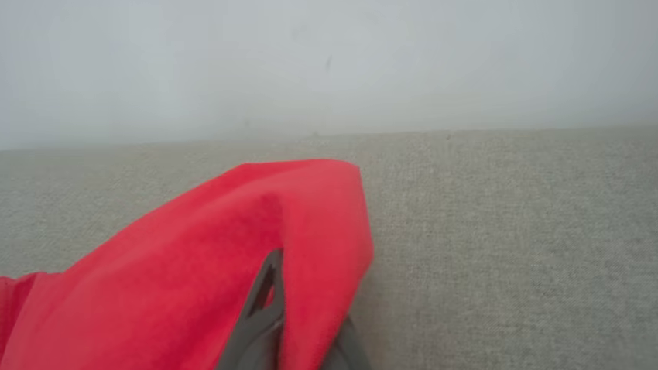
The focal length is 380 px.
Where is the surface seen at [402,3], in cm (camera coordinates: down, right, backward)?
(-15.9, 6.4, -35.1)

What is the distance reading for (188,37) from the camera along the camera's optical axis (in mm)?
395

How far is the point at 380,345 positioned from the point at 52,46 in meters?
0.48

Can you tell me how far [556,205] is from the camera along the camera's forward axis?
0.20m

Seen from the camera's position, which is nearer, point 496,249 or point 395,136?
point 496,249

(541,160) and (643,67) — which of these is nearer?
(541,160)

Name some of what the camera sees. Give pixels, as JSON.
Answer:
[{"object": "red cloth", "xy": [183, 345]}]

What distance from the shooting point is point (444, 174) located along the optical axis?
223 millimetres

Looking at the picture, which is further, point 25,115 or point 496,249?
point 25,115

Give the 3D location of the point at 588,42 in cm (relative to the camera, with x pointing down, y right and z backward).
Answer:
(-12.4, 22.7, -35.1)

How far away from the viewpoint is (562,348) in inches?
5.59

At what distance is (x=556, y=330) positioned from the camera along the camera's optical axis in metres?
0.15

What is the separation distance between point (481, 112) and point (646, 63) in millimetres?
141

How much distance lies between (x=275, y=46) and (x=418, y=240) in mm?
281

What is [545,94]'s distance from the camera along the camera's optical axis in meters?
0.39

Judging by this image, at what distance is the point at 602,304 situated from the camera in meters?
0.15

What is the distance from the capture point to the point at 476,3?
34.3cm

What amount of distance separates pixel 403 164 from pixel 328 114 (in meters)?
0.22
